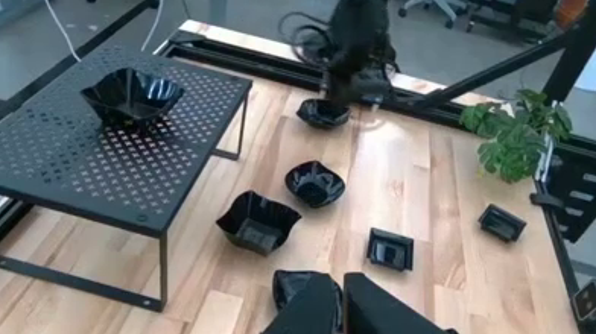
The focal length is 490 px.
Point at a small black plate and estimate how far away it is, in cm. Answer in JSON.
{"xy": [388, 246], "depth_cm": 67.1}
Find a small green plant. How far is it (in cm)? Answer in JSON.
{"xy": [516, 131], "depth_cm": 81.1}
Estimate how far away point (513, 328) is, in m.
0.615
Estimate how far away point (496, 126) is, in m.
0.826
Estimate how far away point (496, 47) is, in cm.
359.1
